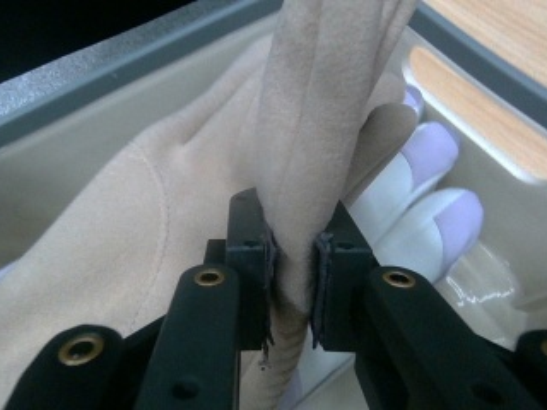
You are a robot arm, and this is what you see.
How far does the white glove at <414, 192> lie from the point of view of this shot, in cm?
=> Approximately 14.6 cm.
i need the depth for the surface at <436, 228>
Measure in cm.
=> It's roughly 13.8 cm from the lens.
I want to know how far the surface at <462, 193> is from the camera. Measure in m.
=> Looks like 0.150 m.
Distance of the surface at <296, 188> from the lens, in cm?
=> The camera is 8.5 cm from the surface at <296, 188>.
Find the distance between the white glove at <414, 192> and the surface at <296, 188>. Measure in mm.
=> I get 78 mm.
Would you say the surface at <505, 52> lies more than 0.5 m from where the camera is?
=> no
